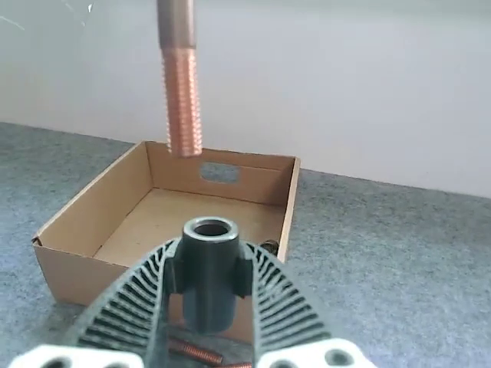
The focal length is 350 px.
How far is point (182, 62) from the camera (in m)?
0.087
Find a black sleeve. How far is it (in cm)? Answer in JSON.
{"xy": [208, 264], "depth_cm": 10.9}
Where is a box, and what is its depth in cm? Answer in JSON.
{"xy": [153, 206], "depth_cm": 40.0}
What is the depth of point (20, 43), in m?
0.520
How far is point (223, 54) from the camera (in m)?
0.438
